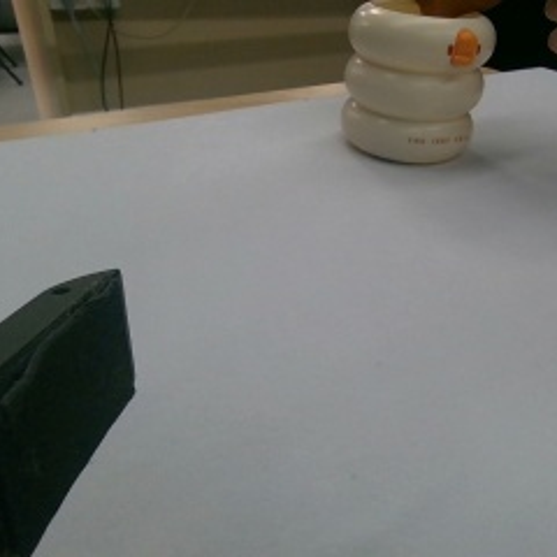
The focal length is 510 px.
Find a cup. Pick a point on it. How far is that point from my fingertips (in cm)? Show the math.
Where the fingertips would meet: at (369, 288), depth ~ 11.2 cm
Cup: at (414, 80), depth ~ 34.2 cm
Forward = object depth - fingertip depth = 34.2 - 11.2 = 23.0 cm
Right of the fingertips ~ 5.1 cm
Down from the fingertips ~ -13.8 cm
Straight-line distance = sqrt(forward**2 + right**2 + down**2) = sqrt(23.0**2 + 5.1**2 + (-13.8)**2) = 27.3 cm
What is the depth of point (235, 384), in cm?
19.3
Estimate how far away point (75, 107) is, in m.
1.435
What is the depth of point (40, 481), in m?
0.065
